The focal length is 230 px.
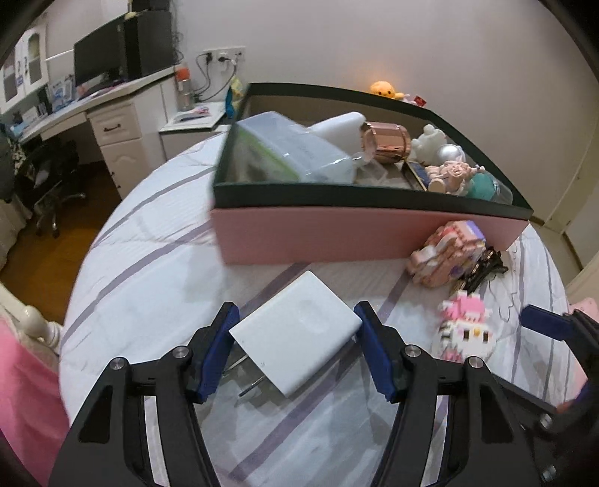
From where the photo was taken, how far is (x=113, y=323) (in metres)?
0.101

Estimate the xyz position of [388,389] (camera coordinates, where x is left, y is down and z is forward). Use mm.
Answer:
(-32, 48, 62)

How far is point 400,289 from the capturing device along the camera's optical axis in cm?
13.7

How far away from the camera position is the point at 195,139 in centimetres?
95.0

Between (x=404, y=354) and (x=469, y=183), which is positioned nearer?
(x=404, y=354)

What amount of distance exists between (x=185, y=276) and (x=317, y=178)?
95 mm

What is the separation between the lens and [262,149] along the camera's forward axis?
12.5cm

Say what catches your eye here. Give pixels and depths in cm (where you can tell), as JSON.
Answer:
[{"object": "monitor", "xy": [97, 64]}, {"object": "clear plastic container", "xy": [285, 150]}, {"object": "office chair", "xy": [52, 176]}, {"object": "rose-gold cylinder", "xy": [386, 142], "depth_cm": 19.3}, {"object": "white power bank", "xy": [296, 337], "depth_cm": 9.0}, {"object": "doll", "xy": [449, 174], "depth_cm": 15.3}]

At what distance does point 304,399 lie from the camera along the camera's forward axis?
3.67 inches

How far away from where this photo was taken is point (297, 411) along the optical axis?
0.089 metres

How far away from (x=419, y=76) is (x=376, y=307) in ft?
4.766

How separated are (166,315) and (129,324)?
2.6 cm

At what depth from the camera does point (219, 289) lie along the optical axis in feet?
0.417

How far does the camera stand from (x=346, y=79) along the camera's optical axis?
39.67 inches

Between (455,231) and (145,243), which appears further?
(145,243)

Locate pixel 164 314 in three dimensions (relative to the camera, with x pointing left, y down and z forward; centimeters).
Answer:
(7.3, 3.8, 11.2)

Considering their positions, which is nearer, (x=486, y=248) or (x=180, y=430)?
(x=180, y=430)

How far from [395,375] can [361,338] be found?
0.113 feet
